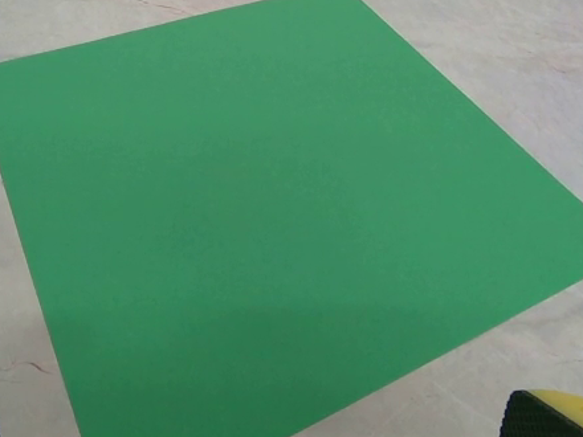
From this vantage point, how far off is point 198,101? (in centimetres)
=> 21.4cm.
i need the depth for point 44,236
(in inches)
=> 6.6in.
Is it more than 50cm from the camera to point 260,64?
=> No.
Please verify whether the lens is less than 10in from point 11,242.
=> Yes.
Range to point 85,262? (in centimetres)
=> 16.3cm.
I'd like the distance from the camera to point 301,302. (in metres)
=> 0.164m.
